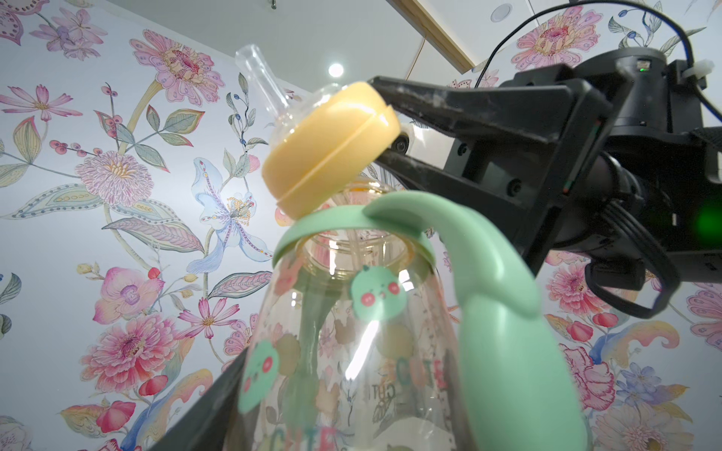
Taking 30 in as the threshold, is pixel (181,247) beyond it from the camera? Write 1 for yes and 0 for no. 0
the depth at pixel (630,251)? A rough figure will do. 0.12 m
